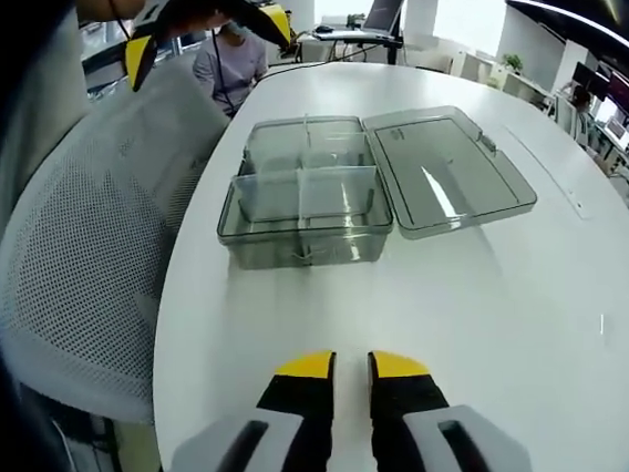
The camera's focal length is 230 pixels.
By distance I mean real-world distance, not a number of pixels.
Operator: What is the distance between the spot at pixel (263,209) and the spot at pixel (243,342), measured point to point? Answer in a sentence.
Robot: The estimated distance from the spot at pixel (243,342) to the spot at pixel (263,209) is 109 mm.
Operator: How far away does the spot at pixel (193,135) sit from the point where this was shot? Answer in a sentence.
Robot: The estimated depth of the spot at pixel (193,135) from the camera is 296 mm.
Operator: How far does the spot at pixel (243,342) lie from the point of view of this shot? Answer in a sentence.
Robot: Measured from the camera, the spot at pixel (243,342) is 147 mm away.
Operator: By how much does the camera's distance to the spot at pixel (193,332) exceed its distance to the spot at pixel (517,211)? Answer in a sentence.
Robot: The depth offset of the spot at pixel (193,332) relative to the spot at pixel (517,211) is 30 mm.
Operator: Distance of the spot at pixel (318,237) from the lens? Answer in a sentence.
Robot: The range from the camera to the spot at pixel (318,237) is 144 mm.
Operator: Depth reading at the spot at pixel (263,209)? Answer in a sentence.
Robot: The distance from the camera to the spot at pixel (263,209) is 198 mm.
